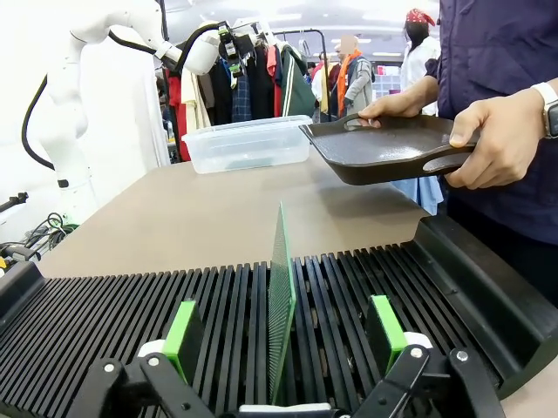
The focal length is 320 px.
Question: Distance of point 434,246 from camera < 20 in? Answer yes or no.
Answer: Yes.

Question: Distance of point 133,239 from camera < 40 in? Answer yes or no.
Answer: Yes.

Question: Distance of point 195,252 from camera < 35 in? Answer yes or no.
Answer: Yes.

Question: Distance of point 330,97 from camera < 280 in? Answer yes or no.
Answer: Yes.

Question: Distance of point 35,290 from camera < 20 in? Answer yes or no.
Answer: Yes.

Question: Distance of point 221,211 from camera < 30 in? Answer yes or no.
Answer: Yes.

